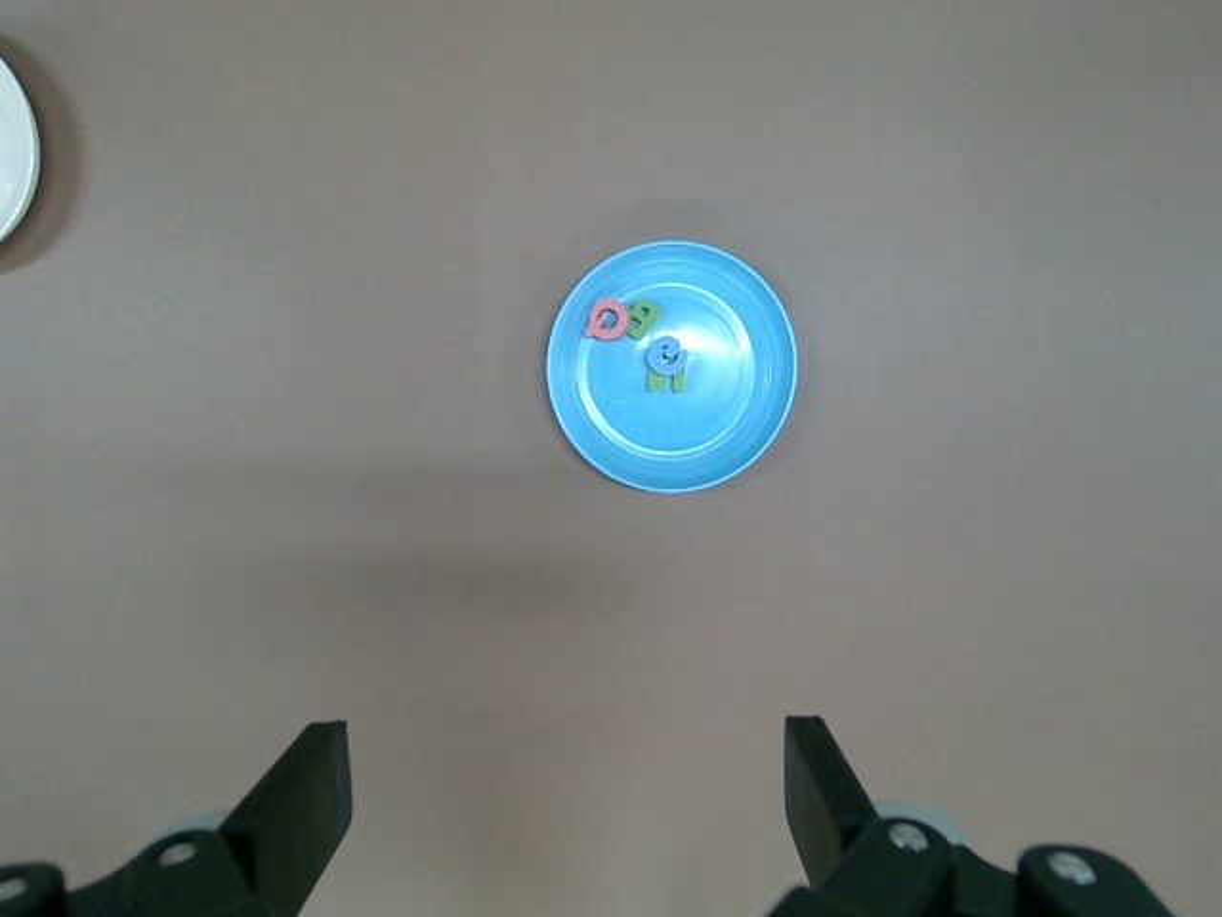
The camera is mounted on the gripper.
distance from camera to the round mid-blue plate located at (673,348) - 59.6 centimeters
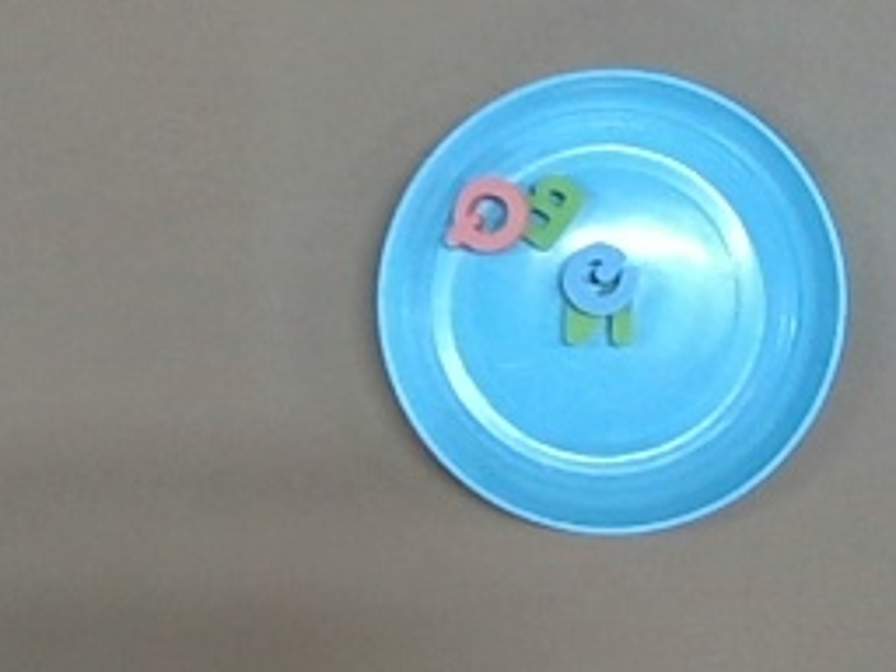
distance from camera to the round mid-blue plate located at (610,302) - 58.7 centimeters
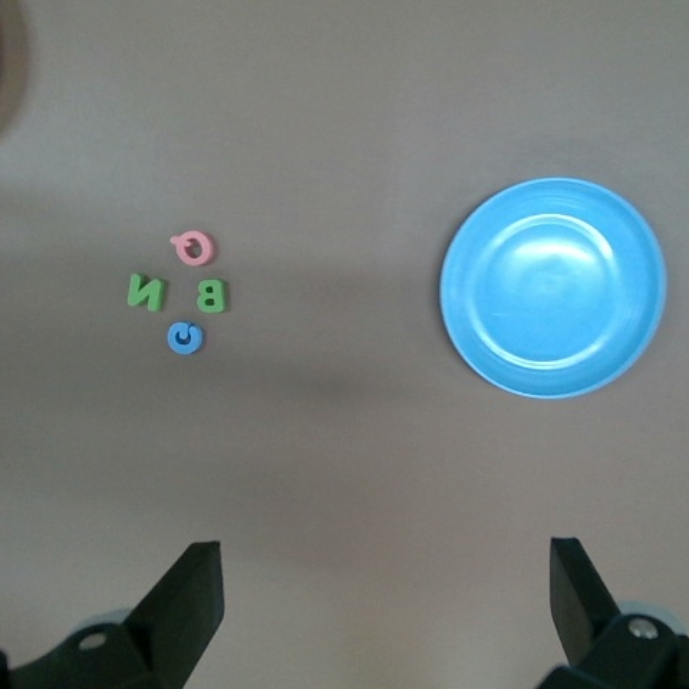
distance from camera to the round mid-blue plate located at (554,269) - 50.6 centimeters
